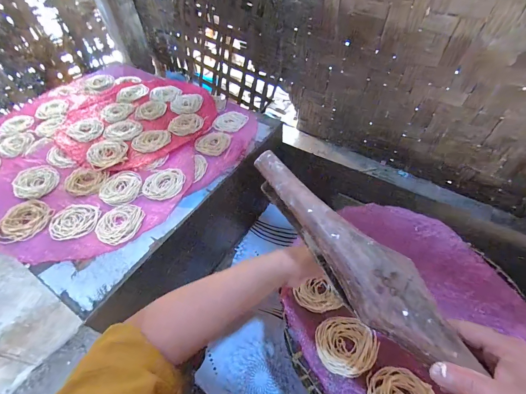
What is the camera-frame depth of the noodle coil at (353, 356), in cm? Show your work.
Edges: (315, 347), (379, 347)
Actual span parallel to the image plane ≈ 8.5 cm
Span in pixels = 379 - 315 = 64 px
Focal length ≈ 280 px
Depth = focal length * actual span / span in pixels = 280 * 8.5 / 64 = 37.2 cm
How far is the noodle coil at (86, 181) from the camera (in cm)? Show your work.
Edges: (65, 179), (106, 179)
Actual span parallel to the image plane ≈ 8.0 cm
Span in pixels = 106 - 65 = 41 px
Depth = focal length * actual span / span in pixels = 280 * 8.0 / 41 = 54.6 cm
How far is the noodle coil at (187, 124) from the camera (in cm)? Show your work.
Edges: (167, 129), (203, 119)
Actual span parallel to the image plane ≈ 8.4 cm
Span in pixels = sqrt((203 - 167)^2 + (129 - 119)^2) = 37 px
Depth = focal length * actual span / span in pixels = 280 * 8.4 / 37 = 63.6 cm
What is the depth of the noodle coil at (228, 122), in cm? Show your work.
Edges: (213, 121), (247, 121)
Actual span parallel to the image plane ≈ 7.8 cm
Span in pixels = 247 - 213 = 34 px
Depth = focal length * actual span / span in pixels = 280 * 7.8 / 34 = 64.2 cm
